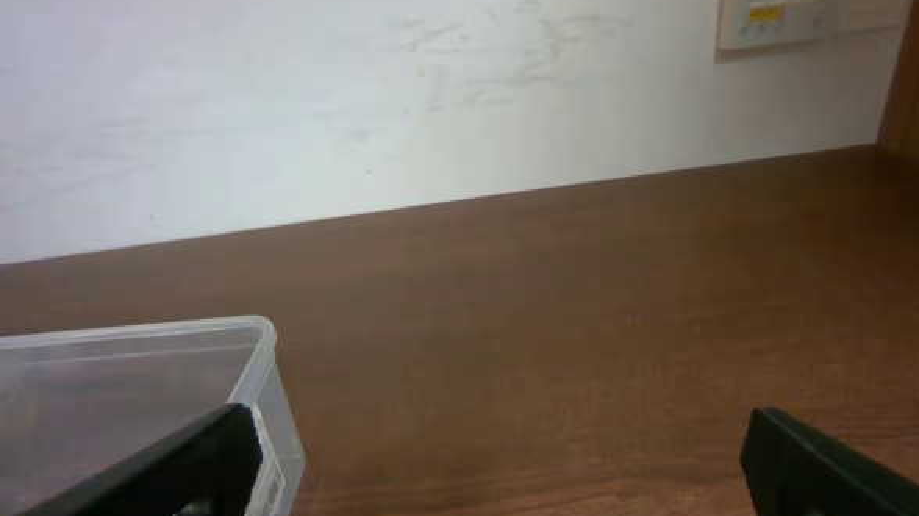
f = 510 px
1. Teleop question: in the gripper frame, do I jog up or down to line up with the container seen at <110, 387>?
down
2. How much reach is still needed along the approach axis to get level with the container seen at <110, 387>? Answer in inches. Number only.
5.8
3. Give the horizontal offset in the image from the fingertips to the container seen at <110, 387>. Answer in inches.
8.5 left
